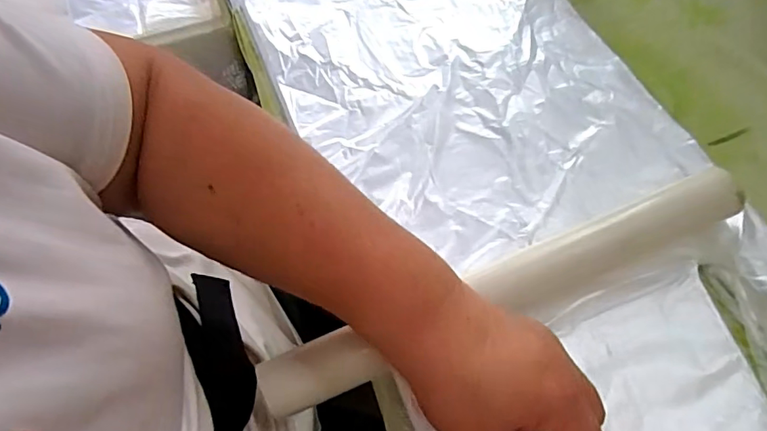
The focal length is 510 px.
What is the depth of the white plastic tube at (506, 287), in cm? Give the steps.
Opposite edges: (261, 400), (739, 195)
Physical size ≈ 36.2 cm
Size in pixels = √((739 - 261)² + (400 - 195)²) = 520 px
Depth = focal length · physical size / size in pixels = 510 · 36.2 / 520 = 35.5 cm
